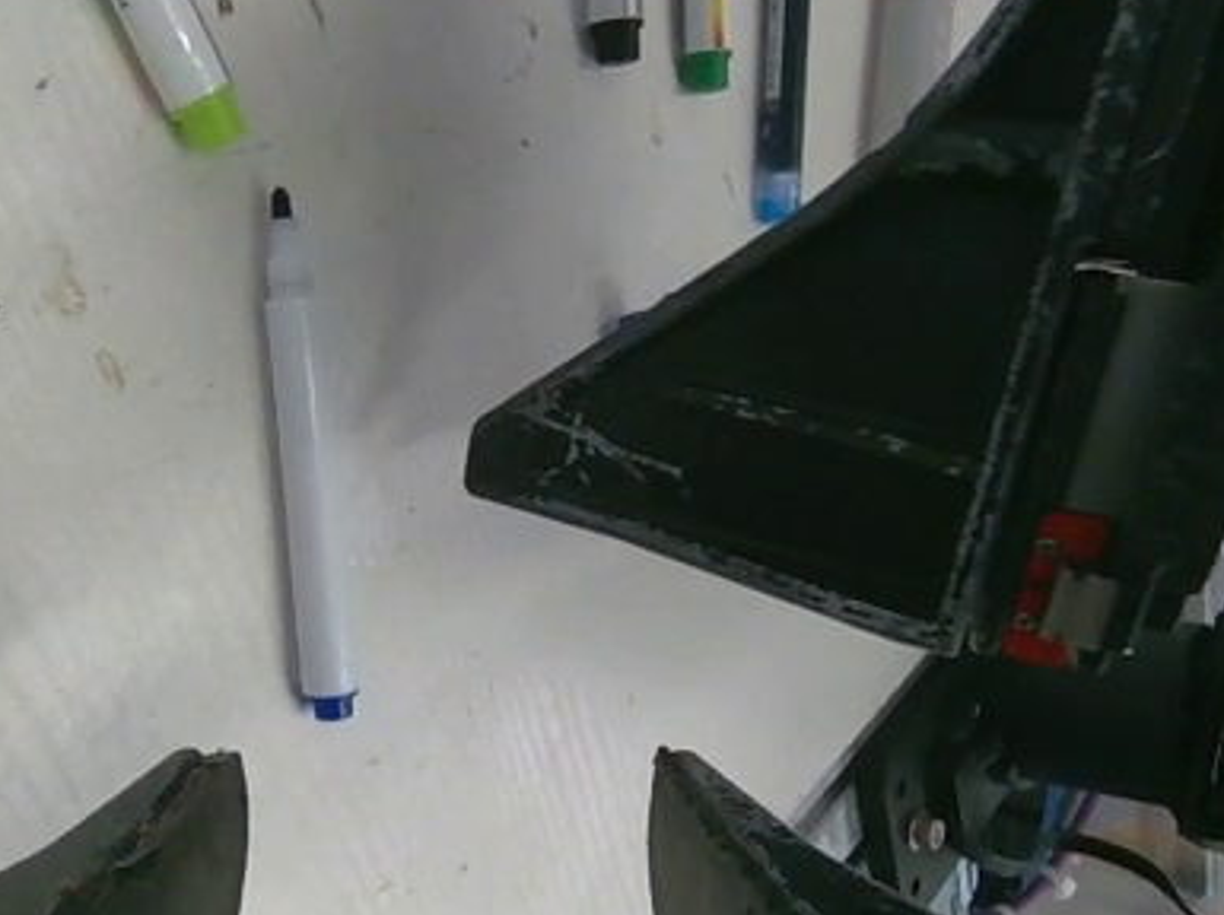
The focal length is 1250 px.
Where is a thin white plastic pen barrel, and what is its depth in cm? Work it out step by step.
Pixel: (309, 487)
Edge pixels: (283, 191), (331, 720)
Span in pixels = sqrt((331 - 283)**2 + (720 - 191)**2) = 531 px
True span ~ 8.9 cm
Depth = focal length * true span / span in pixels = 1250 * 8.9 / 531 = 21.0 cm
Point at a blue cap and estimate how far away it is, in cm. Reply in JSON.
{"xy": [770, 185], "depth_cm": 29.6}
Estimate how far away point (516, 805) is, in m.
0.26
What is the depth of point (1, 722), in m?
0.18
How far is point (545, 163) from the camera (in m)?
0.24
